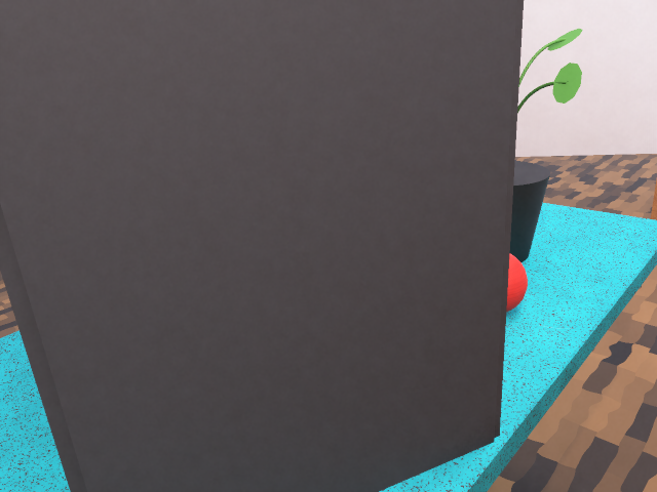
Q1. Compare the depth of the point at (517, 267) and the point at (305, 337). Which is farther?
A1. point at (517, 267)

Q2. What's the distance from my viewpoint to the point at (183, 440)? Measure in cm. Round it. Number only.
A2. 33

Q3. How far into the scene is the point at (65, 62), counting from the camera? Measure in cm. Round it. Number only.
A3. 24

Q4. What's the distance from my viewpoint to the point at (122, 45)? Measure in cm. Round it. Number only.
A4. 25

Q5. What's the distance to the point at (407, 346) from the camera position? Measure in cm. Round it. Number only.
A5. 38

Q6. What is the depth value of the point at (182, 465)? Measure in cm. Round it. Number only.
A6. 33

